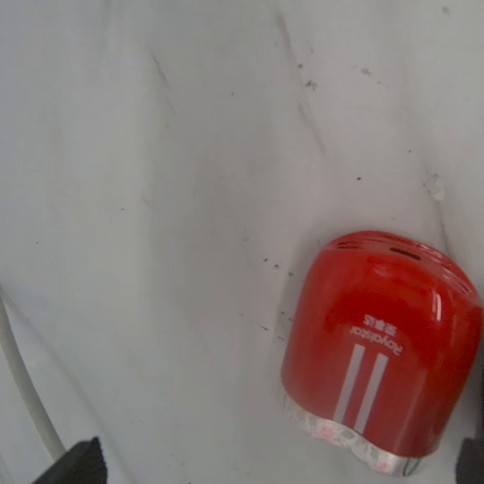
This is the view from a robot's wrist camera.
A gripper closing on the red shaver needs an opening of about 5.5cm.
